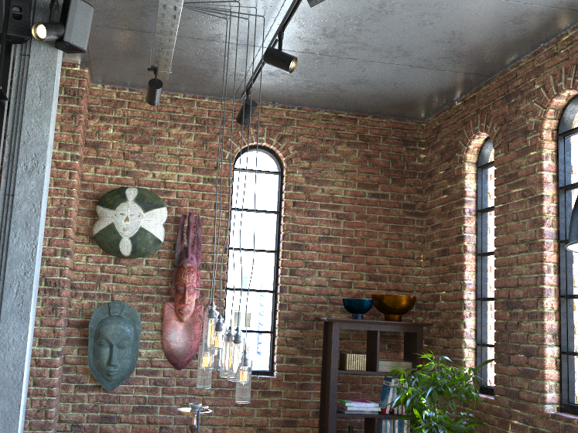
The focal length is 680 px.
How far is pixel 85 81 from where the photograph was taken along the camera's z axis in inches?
184

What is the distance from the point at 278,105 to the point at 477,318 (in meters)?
2.19

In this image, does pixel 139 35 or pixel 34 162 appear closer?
pixel 34 162

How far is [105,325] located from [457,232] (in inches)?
102

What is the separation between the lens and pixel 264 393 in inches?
199

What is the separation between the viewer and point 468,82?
475 cm

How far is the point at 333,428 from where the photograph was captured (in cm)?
479

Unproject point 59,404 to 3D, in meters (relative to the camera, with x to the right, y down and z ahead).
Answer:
(-1.58, 1.30, 4.66)

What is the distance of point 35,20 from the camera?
351cm

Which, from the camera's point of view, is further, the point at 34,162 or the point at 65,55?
the point at 65,55

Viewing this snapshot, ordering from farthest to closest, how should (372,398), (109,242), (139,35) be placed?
(372,398)
(109,242)
(139,35)

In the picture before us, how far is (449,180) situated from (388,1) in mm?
1868

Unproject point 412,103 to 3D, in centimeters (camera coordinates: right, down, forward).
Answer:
(95, -86, 526)

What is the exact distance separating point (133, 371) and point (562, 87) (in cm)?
335

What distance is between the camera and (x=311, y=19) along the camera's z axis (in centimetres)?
385

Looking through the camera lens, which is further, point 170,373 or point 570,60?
point 170,373

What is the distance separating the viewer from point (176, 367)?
491cm

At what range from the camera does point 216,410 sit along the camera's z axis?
494cm

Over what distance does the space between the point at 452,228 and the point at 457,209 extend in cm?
16

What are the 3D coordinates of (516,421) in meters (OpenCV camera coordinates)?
(1.33, 1.20, 4.05)

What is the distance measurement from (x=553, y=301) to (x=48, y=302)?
10.2 ft

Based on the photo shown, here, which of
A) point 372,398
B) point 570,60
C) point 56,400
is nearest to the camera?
point 570,60

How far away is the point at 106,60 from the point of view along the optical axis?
15.1ft
